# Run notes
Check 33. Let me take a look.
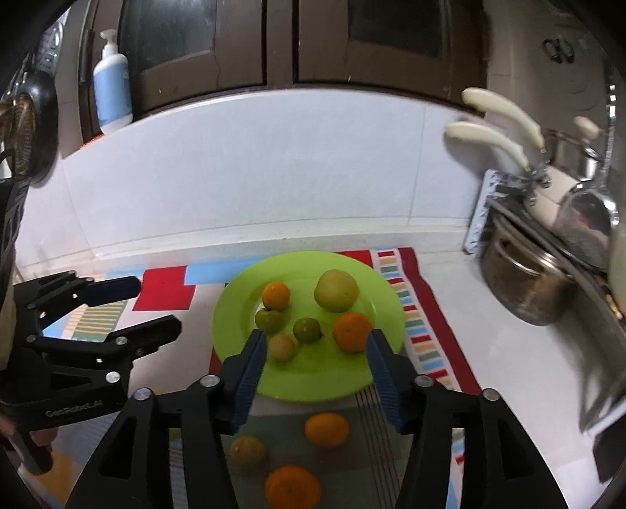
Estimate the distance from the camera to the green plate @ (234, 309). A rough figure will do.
27 centimetres.
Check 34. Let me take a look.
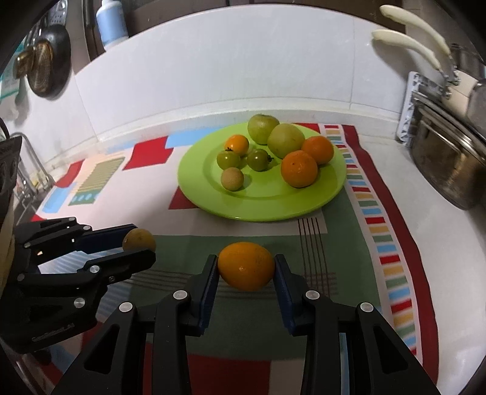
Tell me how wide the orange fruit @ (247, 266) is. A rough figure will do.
3 centimetres.
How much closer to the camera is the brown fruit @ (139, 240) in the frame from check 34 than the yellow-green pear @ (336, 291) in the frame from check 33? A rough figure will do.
14 centimetres.
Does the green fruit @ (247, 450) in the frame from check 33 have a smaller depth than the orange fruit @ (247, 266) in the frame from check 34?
No.
